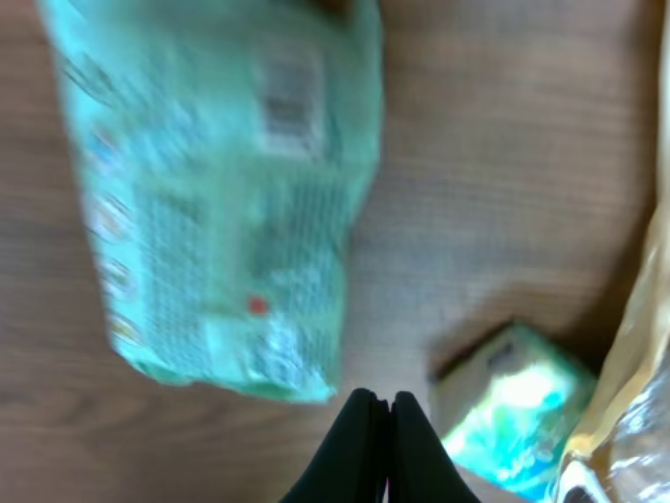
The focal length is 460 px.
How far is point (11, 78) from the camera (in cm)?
12.7
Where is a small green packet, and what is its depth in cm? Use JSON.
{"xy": [222, 90], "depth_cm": 11.2}
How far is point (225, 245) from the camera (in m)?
0.128
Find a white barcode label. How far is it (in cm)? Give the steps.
Location: (291, 77)
Opposite edges: (291, 44), (291, 155)
Apparent size = 155 − 44 = 111 px
Actual size ≈ 2.7 cm
Depth = focal length × actual size / apparent size = 460 × 2.7 / 111 = 11.2 cm
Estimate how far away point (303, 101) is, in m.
0.115
